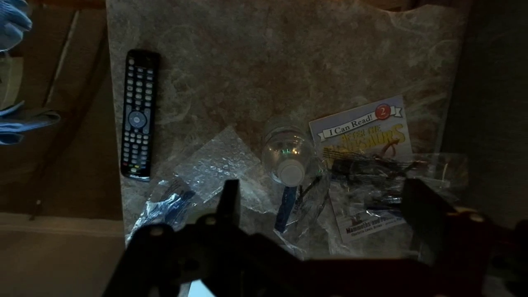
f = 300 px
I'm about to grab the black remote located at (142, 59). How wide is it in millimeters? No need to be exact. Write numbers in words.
forty-eight millimetres
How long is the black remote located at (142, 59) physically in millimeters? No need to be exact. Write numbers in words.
two hundred nine millimetres
